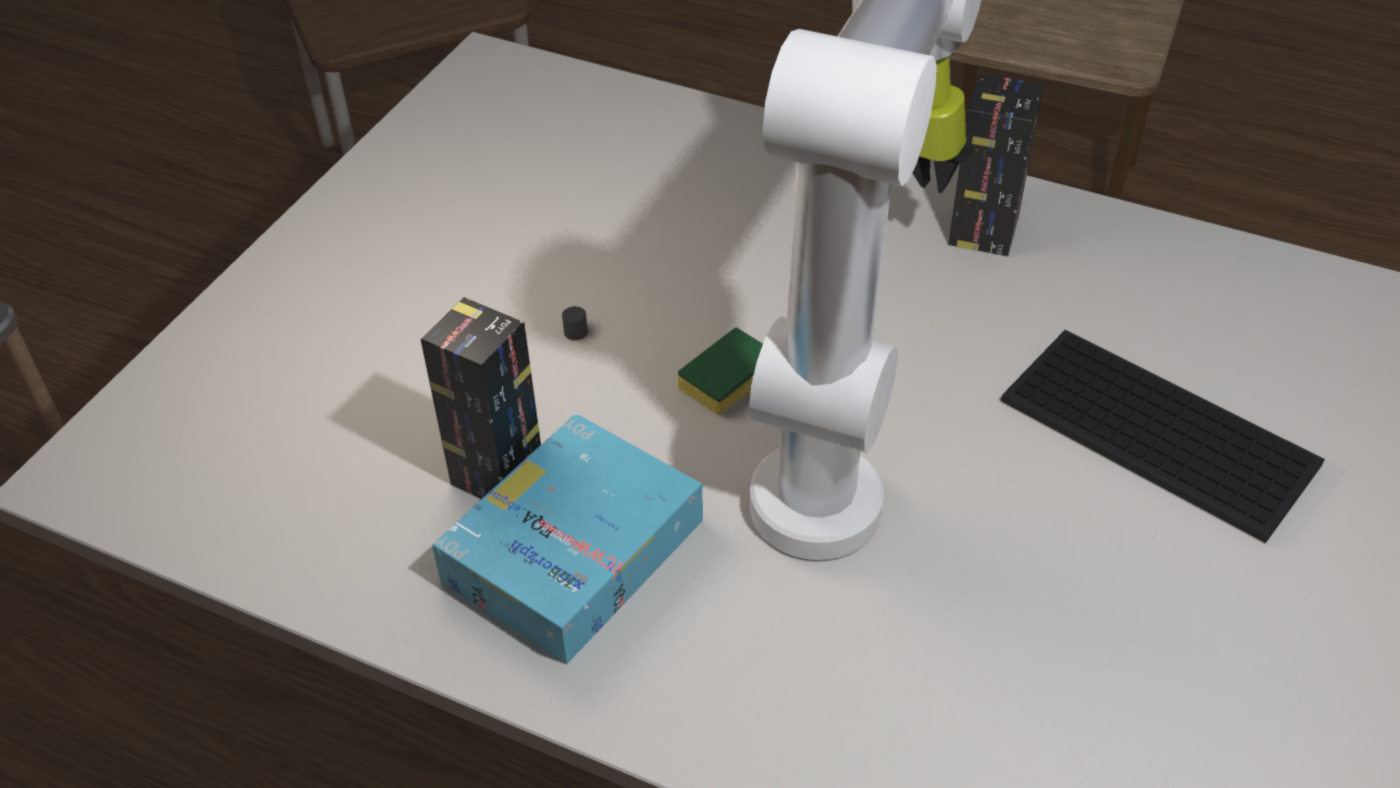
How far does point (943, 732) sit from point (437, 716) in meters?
1.217

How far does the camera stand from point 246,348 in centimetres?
163.5

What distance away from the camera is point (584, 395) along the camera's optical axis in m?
1.577

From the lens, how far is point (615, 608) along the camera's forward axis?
1.374 meters

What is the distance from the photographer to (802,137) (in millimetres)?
1112

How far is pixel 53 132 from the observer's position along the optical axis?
133.88 inches

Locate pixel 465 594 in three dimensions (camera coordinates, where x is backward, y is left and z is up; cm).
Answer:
(-138.9, 22.3, -19.0)

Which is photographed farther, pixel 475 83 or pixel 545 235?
pixel 475 83

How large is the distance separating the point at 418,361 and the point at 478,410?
0.273 metres

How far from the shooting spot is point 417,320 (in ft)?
5.456

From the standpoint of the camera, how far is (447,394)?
54.35 inches

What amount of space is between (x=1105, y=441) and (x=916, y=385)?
0.207m

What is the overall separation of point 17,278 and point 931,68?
250.4 cm

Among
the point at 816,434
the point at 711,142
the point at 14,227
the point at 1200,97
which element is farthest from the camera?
the point at 1200,97

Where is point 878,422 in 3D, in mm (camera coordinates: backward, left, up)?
(-1339, -163, -26)

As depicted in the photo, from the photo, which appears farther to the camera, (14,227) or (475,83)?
(14,227)

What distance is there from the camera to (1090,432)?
151.1cm

